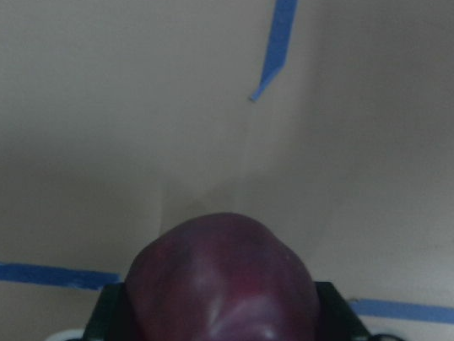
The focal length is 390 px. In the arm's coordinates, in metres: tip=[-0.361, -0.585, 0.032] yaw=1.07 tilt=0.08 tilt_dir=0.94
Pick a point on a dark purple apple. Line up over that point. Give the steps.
Dark purple apple: pixel (218, 290)
Where the gripper would land: (216, 298)
Error right in the image: about -0.003 m
Error up in the image: about 0.016 m
Image right, in the arm's axes = (cos(yaw), sin(yaw)) = (cos(1.07), sin(1.07)) = (0.480, 0.877)
Image up, in the arm's axes = (-sin(yaw), cos(yaw)) = (-0.877, 0.480)
Move = error right * image right + error up * image up = -0.003 * (0.480, 0.877) + 0.016 * (-0.877, 0.480) = (-0.015, 0.005) m
New position = tip + move = (-0.361, -0.585) + (-0.015, 0.005) = (-0.376, -0.580) m
Length of the move = sqrt((-0.015)^2 + 0.005^2) = 0.016 m
Already lined up (within 0.02 m)? 0.016 < 0.02, so yes
